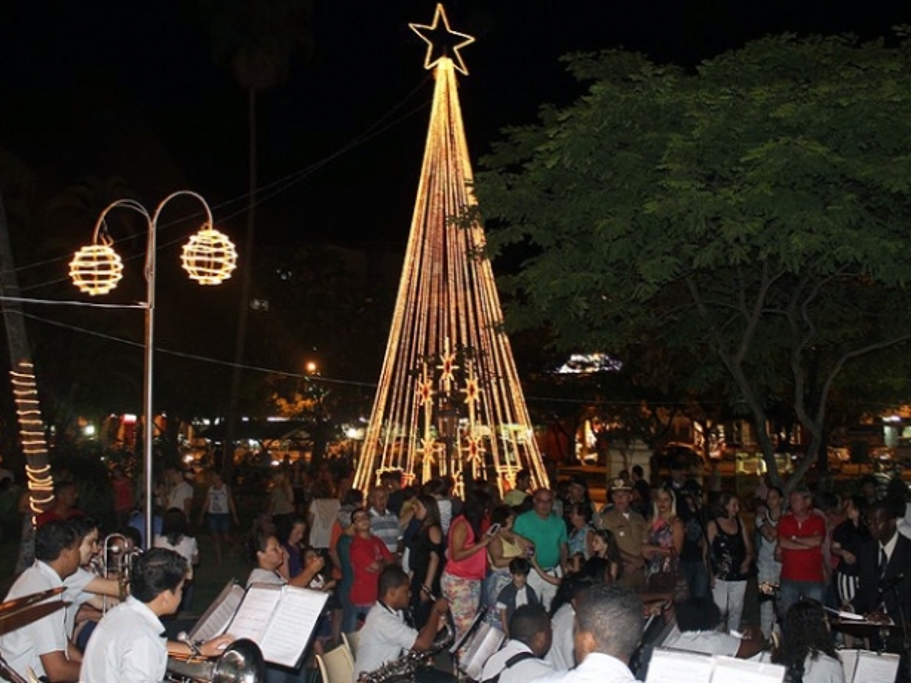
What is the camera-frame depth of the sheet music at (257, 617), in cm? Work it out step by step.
Edges: (266, 584), (240, 638)
True span across the line of sight ≈ 32.0 cm
Span in pixels = √((266 - 240)² + (638 - 584)²) = 60 px
Focal length ≈ 1150 px
Distance = focal length × true span / span in pixels = 1150 × 32.0 / 60 = 613.3 cm
